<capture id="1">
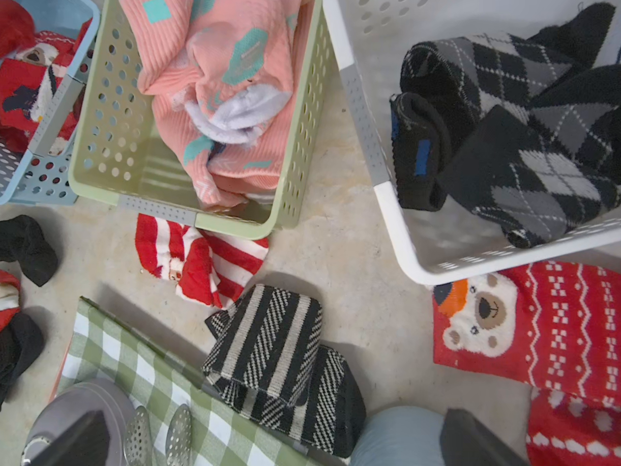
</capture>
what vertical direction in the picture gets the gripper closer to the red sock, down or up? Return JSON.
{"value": "down"}

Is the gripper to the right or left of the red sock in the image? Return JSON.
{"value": "left"}

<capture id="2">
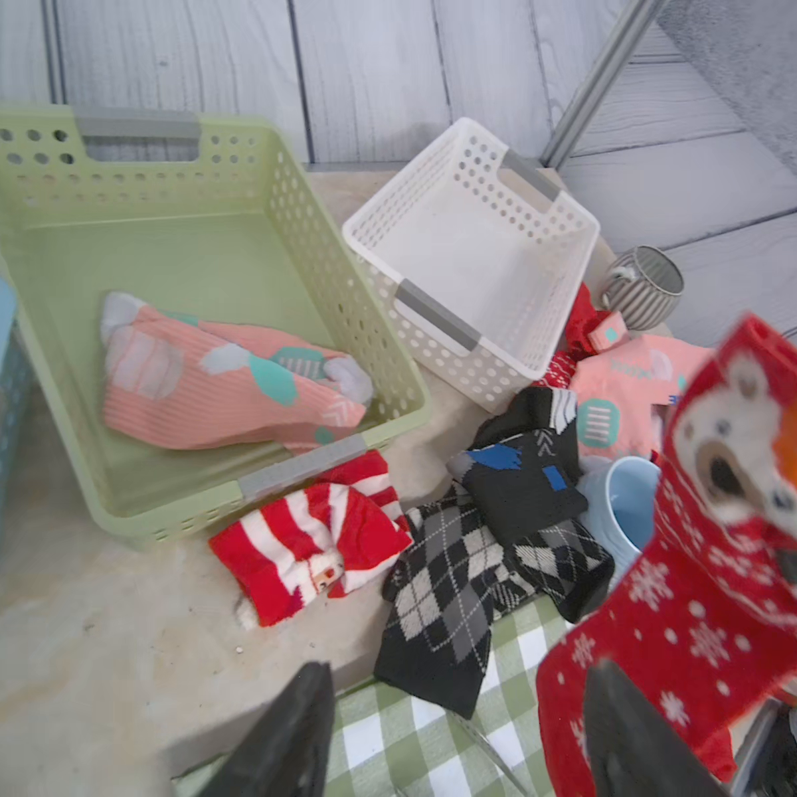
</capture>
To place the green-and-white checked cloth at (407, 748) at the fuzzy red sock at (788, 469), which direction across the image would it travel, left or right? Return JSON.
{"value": "right"}

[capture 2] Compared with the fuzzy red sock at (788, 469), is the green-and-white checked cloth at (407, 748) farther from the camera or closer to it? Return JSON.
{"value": "farther"}

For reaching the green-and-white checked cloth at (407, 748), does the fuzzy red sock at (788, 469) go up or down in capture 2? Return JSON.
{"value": "down"}

